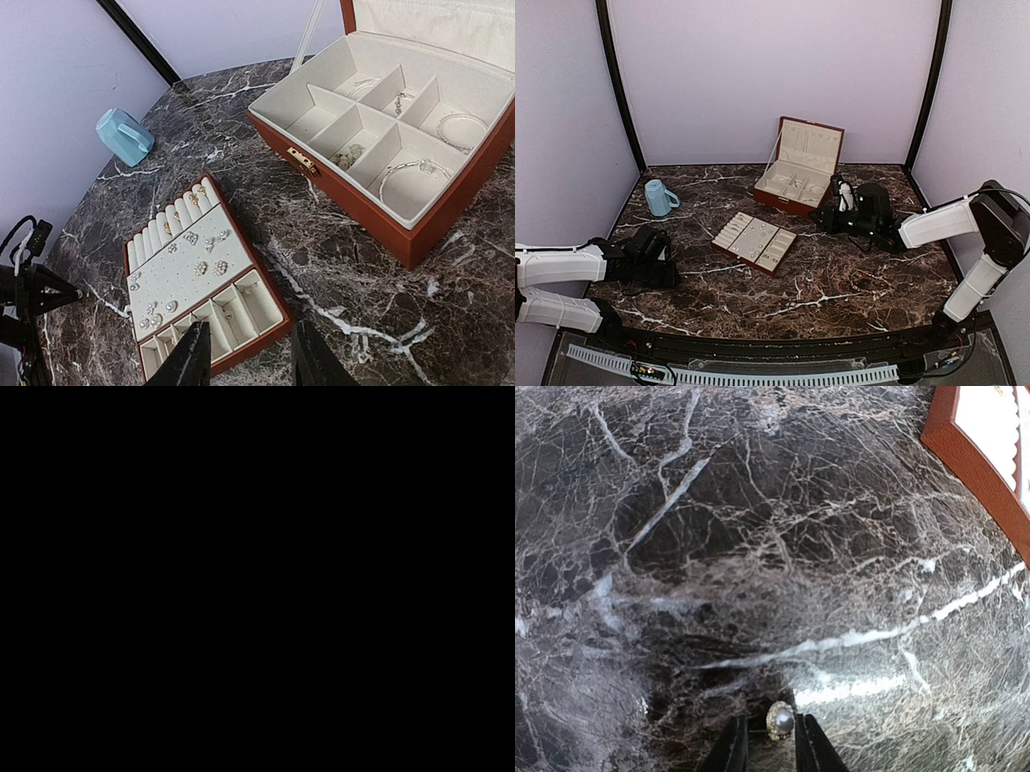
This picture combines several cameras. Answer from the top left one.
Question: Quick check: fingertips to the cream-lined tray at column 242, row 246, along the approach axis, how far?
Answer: ~5.5 in

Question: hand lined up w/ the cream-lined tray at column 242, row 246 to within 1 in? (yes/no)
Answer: No

